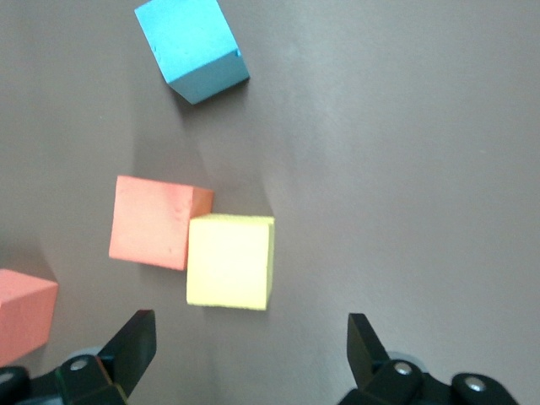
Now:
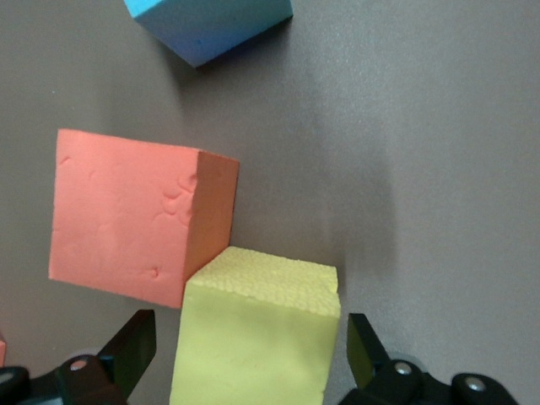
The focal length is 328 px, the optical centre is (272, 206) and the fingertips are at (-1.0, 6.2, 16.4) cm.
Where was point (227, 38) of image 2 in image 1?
[213, 89]
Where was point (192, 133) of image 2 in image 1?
[191, 146]
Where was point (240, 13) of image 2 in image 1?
[221, 78]
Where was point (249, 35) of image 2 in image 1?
[225, 87]
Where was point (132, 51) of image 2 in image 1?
[153, 92]
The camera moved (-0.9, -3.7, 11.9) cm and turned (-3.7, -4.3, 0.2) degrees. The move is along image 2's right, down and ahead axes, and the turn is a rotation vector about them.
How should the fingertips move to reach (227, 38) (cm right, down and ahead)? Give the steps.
Same point in image 1: (213, 89)
Lens distortion: small
Corrected for the turn = (213, 89) rotated by (3.7, 4.3, -0.2) degrees = (237, 66)
Shift in y = 66 - 38 = 28 px
Pixels from centre = 66 - 206 = -140 px
Depth = (focal length * move down - pixels from centre * move ahead) / shift = (328 * (-3.7) - (-140) * 11.9) / 28 = (-1213.6 - (-1666)) / 28 = 452.4 / 28 = 16.2 cm
Right of the camera = (x - centre x) * depth / focal length = (227 - 272) * 16.2 / 328 = -2.2 cm
Down from the camera = (y - centre y) * depth / focal length = (38 - 206) * 16.2 / 328 = -8.3 cm
From the fingertips = (right, down, depth) - fingertips = (-2.2, -8.3, 16.2) - (-1.0, 6.2, 16.4) = (-1.2, -14.5, -0.2) cm
Between the fingers? no
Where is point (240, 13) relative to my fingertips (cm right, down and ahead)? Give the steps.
Same point in image 1: (221, 78)
Lens distortion: small
Corrected for the turn = (221, 78) rotated by (3.7, 4.3, -0.2) degrees = (244, 54)
Shift in y = 54 - 13 = 41 px
Pixels from centre = 54 - 206 = -152 px
Depth = (focal length * move down - pixels from centre * move ahead) / shift = (328 * (-3.7) - (-152) * 11.9) / 41 = (-1213.6 - (-1808.8)) / 41 = 595.2 / 41 = 14.5 cm
Right of the camera = (x - centre x) * depth / focal length = (240 - 272) * 14.5 / 328 = -1.4 cm
Down from the camera = (y - centre y) * depth / focal length = (13 - 206) * 14.5 / 328 = -8.5 cm
From the fingertips = (right, down, depth) - fingertips = (-1.4, -8.5, 14.5) - (-1.0, 6.2, 16.4) = (-0.4, -14.7, -1.9) cm
Between the fingers? no
